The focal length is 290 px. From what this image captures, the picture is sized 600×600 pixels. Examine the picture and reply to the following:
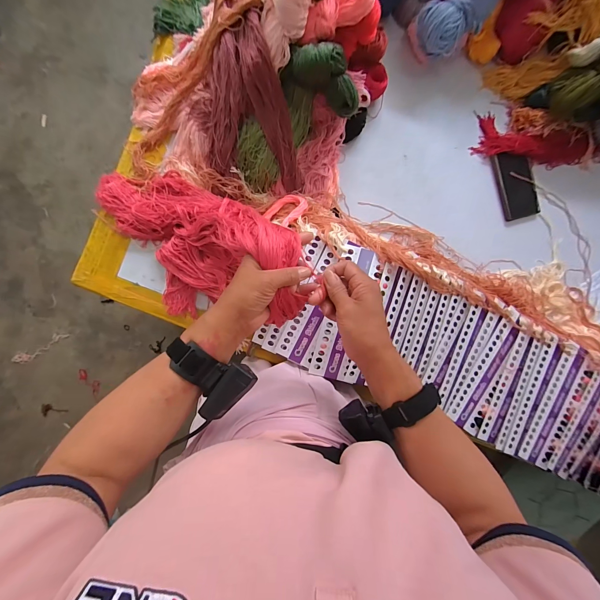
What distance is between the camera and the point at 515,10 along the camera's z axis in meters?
0.59

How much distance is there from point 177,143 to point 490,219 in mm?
686

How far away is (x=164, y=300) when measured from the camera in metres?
0.60

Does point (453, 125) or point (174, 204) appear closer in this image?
point (174, 204)

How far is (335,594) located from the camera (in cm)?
13.8

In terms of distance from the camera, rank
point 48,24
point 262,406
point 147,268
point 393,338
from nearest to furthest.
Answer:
point 262,406 < point 393,338 < point 147,268 < point 48,24

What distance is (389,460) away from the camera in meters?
0.25

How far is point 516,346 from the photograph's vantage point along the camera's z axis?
0.55 m

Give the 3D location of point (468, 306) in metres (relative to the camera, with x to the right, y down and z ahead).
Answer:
(0.307, 0.014, 0.533)

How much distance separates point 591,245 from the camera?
67.6 cm

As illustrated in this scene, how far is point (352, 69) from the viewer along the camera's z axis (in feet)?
1.81

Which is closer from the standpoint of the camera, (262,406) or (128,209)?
(262,406)

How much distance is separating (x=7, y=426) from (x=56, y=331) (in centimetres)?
46.1

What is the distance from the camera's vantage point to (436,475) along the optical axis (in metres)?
0.30

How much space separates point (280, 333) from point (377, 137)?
1.532 ft

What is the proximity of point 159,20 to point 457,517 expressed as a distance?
95.3 centimetres

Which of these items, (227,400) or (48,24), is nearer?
(227,400)

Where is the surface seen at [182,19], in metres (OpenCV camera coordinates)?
(-0.235, -0.557, 0.599)

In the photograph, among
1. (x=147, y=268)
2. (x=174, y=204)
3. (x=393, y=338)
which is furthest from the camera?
(x=147, y=268)

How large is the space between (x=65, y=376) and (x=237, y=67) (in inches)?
54.45

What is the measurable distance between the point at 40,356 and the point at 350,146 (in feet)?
4.81

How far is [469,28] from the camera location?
56.9 cm

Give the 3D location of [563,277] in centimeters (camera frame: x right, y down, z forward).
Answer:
(59.5, -4.8, 66.4)
